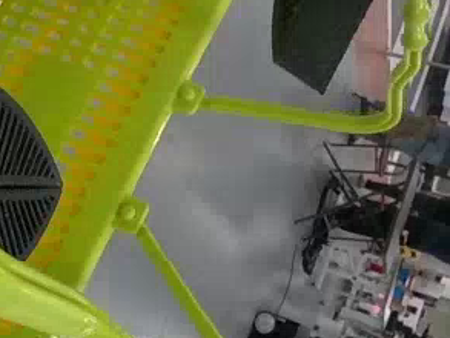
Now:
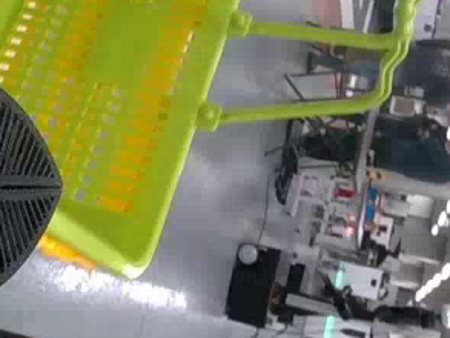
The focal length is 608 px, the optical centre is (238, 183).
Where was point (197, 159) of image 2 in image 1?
[218, 220]
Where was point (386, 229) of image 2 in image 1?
[415, 311]
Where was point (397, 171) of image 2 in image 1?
[430, 253]
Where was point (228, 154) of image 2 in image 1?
[253, 218]
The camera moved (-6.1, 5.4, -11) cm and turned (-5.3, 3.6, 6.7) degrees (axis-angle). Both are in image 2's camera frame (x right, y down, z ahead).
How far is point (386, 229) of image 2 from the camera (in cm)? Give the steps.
Match in image 1: (415, 311)
Lens distortion: small
Corrected for the turn = (415, 311) rotated by (5.3, -3.6, -6.7) degrees = (382, 233)
Shift in x = 382 - 386 = -4 px, too small to triangulate
Estimated depth ~ 791.7 cm
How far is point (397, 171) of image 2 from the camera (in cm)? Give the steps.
Match in image 1: (430, 253)
Lens distortion: small
Corrected for the turn = (430, 253) rotated by (5.3, -3.6, -6.7) degrees = (391, 176)
Shift in x = 391 - 397 = -6 px, too small to triangulate
Estimated depth ~ 593.2 cm
